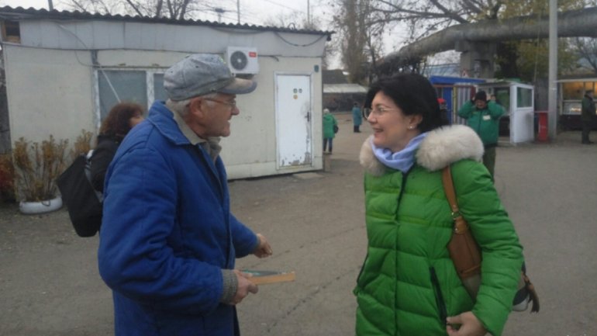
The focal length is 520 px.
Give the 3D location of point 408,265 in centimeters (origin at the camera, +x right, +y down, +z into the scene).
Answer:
(46, 41, 217)

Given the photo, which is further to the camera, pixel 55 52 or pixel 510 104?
pixel 510 104

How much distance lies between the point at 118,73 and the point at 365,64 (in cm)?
3410

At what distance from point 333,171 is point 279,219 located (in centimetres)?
453

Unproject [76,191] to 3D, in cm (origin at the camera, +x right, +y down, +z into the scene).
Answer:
(-149, 16, 349)

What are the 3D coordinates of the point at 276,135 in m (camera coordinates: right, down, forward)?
(-0.47, -0.69, 11.09)

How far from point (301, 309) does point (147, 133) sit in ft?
9.56

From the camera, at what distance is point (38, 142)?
8.57 metres

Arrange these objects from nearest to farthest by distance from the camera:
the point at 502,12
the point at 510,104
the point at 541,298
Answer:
the point at 541,298, the point at 510,104, the point at 502,12

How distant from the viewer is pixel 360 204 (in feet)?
28.1

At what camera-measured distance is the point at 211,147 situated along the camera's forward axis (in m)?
2.08

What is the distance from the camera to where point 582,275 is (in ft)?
16.4

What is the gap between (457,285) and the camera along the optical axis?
2.11 m

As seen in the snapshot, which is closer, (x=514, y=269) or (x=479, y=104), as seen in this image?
(x=514, y=269)

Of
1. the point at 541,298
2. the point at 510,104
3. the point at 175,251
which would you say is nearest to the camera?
the point at 175,251

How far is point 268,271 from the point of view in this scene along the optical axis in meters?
2.31

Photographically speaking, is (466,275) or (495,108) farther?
(495,108)

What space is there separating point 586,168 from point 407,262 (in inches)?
456

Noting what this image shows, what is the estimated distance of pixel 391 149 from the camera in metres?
2.30

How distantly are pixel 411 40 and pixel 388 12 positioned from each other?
1.96 metres

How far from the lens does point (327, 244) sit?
6250 mm

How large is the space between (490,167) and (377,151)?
680cm

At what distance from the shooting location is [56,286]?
511 centimetres
